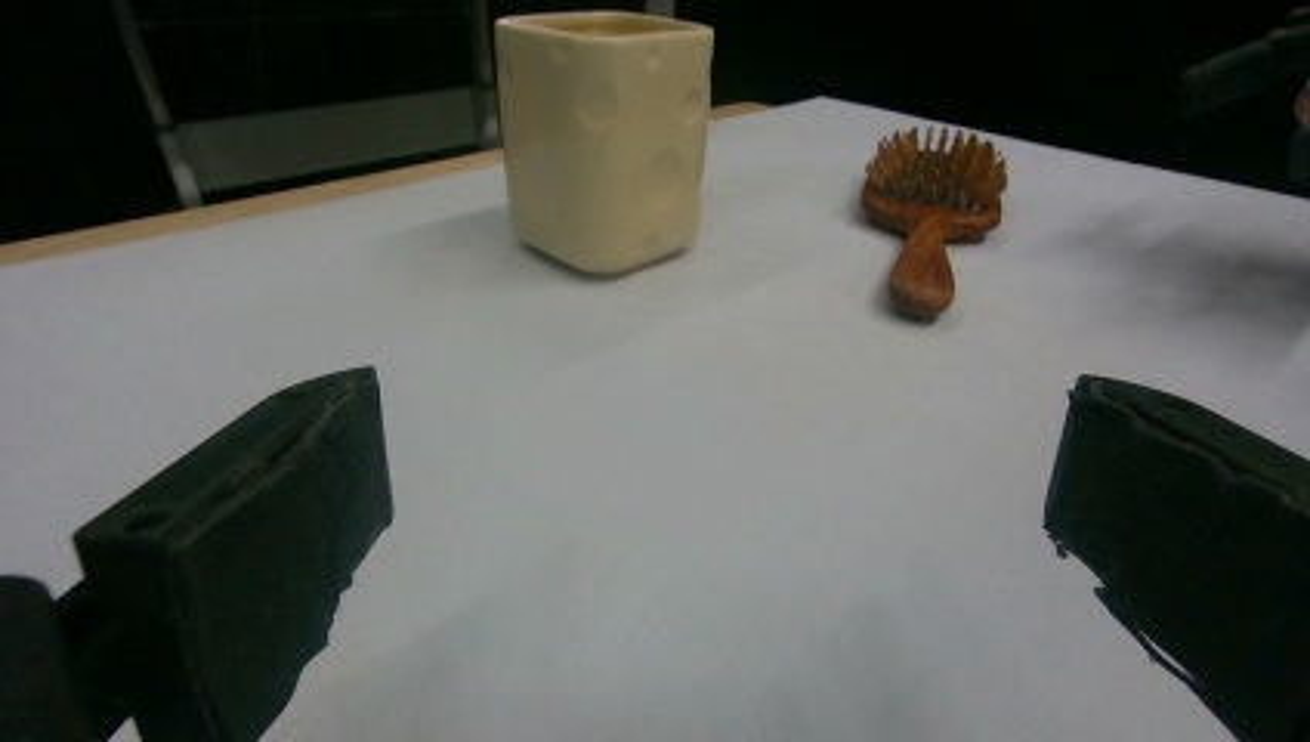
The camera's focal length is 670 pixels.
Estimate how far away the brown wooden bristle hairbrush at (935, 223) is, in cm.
38.0
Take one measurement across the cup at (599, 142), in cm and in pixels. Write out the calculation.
Actual size: about 9.7 cm
Opposite edges: (505, 142), (702, 142)
Size in pixels = 702 - 505 = 197 px
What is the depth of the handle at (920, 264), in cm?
33.5
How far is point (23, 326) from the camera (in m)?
0.284
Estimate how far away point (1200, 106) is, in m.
0.355
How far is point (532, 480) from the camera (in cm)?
21.6
